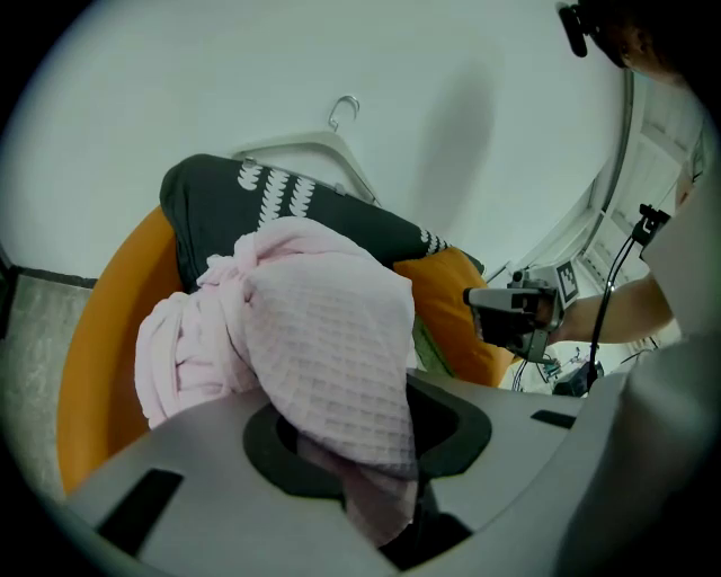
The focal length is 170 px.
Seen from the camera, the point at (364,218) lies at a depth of 53 cm.
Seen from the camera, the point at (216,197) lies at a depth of 31 cm.
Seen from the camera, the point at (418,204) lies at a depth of 59 cm.
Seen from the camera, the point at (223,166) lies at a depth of 29 cm.
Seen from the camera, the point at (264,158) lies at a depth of 34 cm.
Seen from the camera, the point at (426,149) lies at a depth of 41 cm.
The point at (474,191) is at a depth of 55 cm.
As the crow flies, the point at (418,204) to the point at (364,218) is 23 cm.
